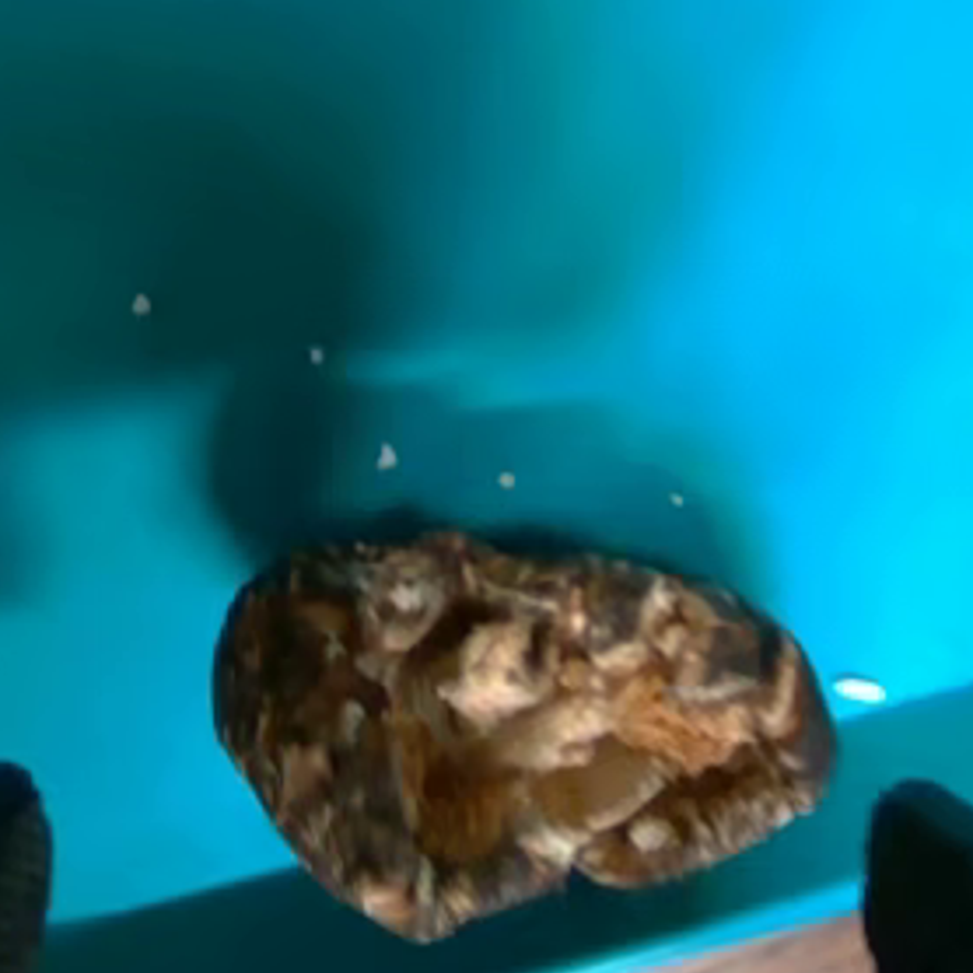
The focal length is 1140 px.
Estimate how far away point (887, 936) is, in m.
0.09
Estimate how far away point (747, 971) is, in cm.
15.6
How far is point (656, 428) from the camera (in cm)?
11.7
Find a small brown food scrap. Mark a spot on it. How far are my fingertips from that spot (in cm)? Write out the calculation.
Where the fingertips would meet: at (451, 825), depth: about 9.5 cm
Small brown food scrap: at (509, 719), depth: about 9.8 cm
Forward = object depth - fingertip depth = 9.8 - 9.5 = 0.3 cm
Right of the fingertips: about 0.5 cm
Down from the fingertips: about -0.8 cm
Distance = sqrt(forward^2 + right^2 + down^2) = sqrt(0.3^2 + 0.5^2 + (-0.8)^2) = 1.0 cm
